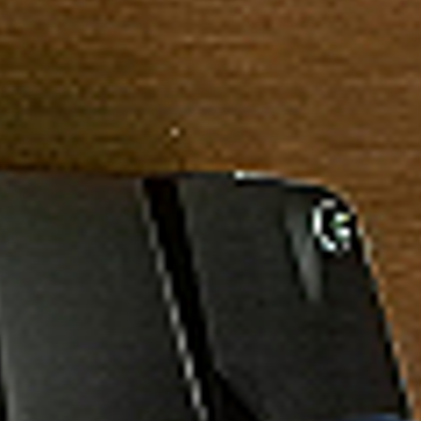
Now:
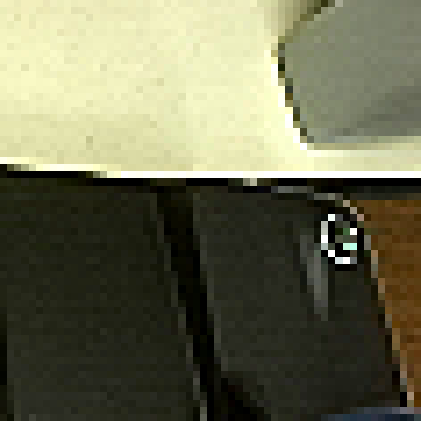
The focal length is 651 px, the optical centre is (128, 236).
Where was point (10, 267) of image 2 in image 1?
[0, 267]
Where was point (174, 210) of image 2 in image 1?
[166, 206]
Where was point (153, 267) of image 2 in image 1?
[144, 262]
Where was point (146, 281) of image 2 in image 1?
[137, 277]
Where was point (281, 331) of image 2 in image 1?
[274, 324]
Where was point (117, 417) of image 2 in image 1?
[110, 415]
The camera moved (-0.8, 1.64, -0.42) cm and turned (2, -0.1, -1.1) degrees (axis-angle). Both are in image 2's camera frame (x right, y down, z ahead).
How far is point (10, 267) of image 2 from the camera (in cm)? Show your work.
Same point in image 1: (0, 267)
Lens distortion: small
Corrected for the turn = (0, 267) rotated by (-2, 0.1, 1.1) degrees = (0, 287)
Disparity in y = 287 − 267 = 20 px
Pixels from centre = 287 − 236 = 51 px
Depth = (focal length × move down − pixels from centre × move ahead) ÷ disparity = (651 × 1.64 − 51 × (-0.42)) ÷ 20 = (1067.64 − (-21.42)) ÷ 20 = 1089.06 ÷ 20 = 54.5 cm
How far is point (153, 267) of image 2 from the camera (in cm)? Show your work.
Same point in image 1: (144, 262)
Lens distortion: small
Corrected for the turn = (144, 262) rotated by (-2, 0.1, 1.1) degrees = (144, 285)
Disparity in y = 285 − 267 = 18 px
Pixels from centre = 285 − 236 = 49 px
Depth = (focal length × move down − pixels from centre × move ahead) ÷ disparity = (651 × 1.64 − 49 × (-0.42)) ÷ 18 = (1067.64 − (-20.58)) ÷ 18 = 1088.22 ÷ 18 = 60.5 cm
